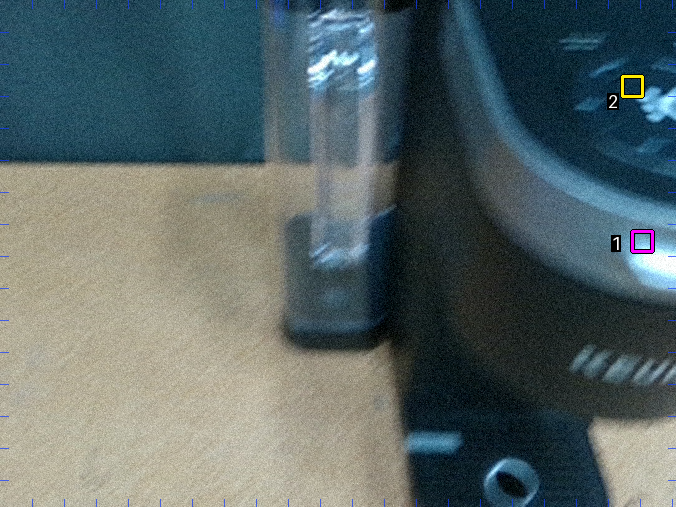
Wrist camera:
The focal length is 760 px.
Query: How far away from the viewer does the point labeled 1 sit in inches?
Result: 9.1
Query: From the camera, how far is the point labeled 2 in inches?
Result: 10.5
